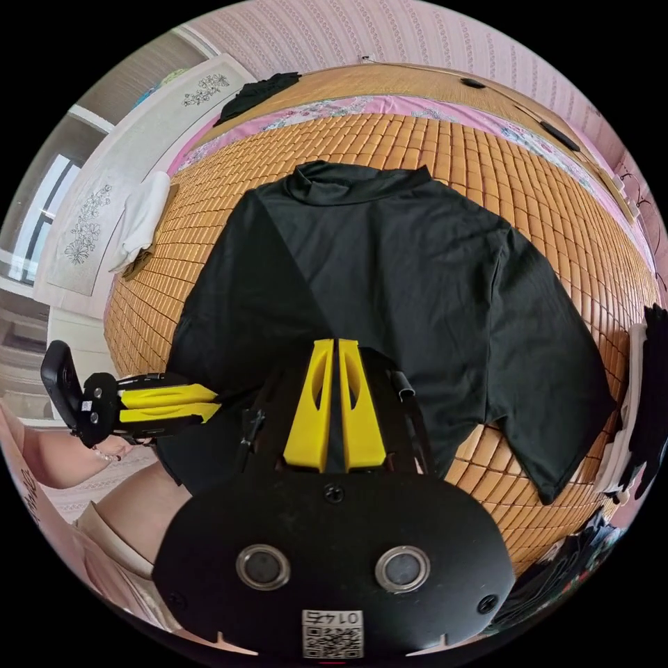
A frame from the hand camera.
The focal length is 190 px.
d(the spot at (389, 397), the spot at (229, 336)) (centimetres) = 20
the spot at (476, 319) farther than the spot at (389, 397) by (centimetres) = 6
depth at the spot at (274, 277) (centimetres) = 21
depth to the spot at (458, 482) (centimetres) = 13
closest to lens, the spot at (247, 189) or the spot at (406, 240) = spot at (406, 240)
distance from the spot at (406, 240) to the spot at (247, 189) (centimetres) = 29
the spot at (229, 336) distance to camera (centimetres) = 21
